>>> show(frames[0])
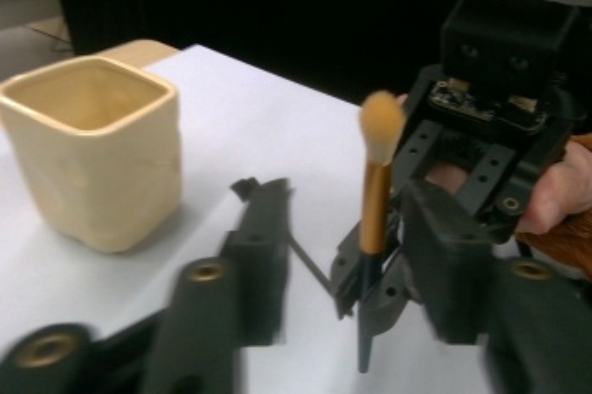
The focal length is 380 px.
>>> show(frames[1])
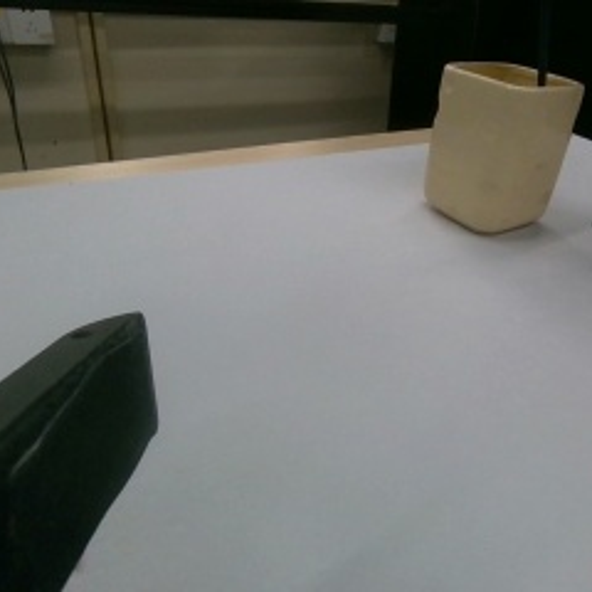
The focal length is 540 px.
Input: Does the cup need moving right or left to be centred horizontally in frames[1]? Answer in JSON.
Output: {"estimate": "left"}
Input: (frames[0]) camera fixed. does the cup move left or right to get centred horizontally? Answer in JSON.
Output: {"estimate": "right"}
